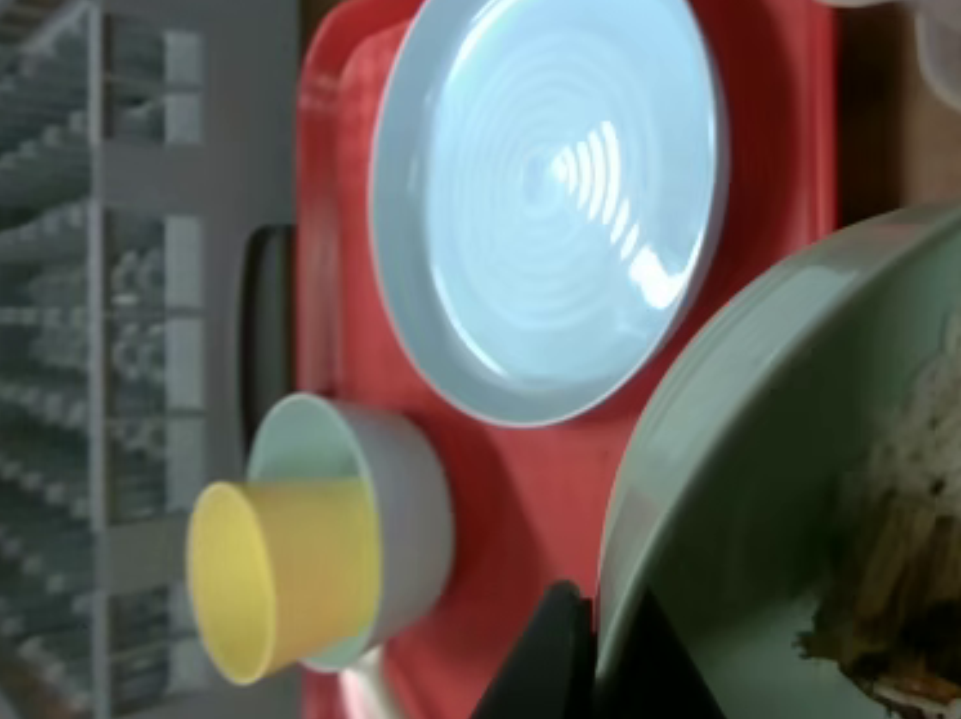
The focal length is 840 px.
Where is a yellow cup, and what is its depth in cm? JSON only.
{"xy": [282, 534], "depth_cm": 30.6}
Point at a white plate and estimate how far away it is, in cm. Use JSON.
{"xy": [550, 124], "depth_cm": 31.7}
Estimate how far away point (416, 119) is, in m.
0.36
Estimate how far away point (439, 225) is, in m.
0.36
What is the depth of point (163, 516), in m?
0.42
